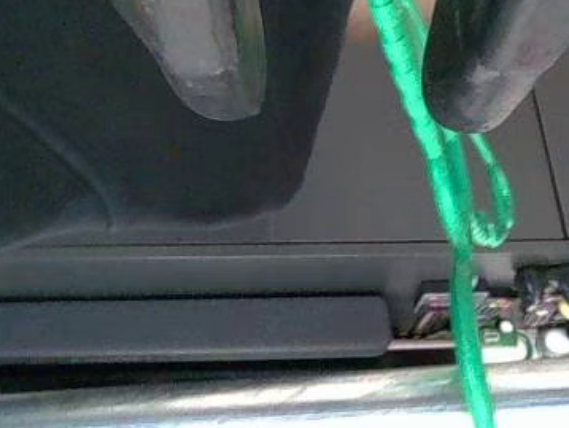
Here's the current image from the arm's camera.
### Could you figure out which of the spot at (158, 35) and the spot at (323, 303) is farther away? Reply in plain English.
The spot at (323, 303) is further.

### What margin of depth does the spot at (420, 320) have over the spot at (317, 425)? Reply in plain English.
82.1 cm behind.

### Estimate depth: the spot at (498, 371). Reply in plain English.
About 15.7 cm.

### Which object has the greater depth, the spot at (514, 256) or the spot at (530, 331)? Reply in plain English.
Looks like the spot at (530, 331).

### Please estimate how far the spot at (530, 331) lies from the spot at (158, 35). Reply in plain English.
About 111.0 cm apart.

